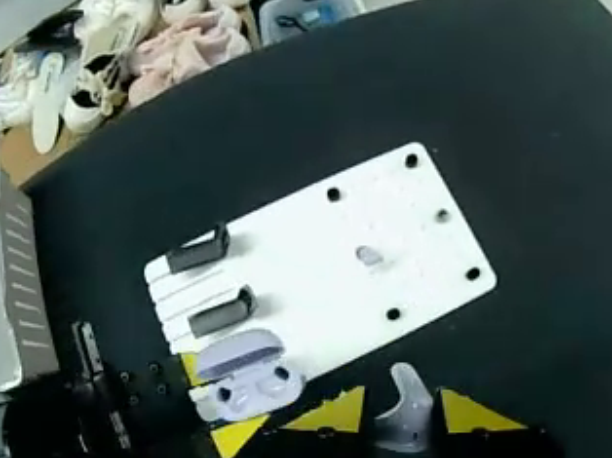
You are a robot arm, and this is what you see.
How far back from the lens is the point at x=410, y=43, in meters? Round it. 0.43 m.
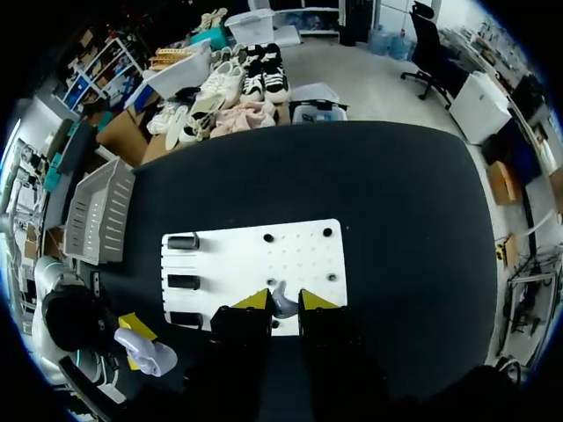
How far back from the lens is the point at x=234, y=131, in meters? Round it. 0.54 m.
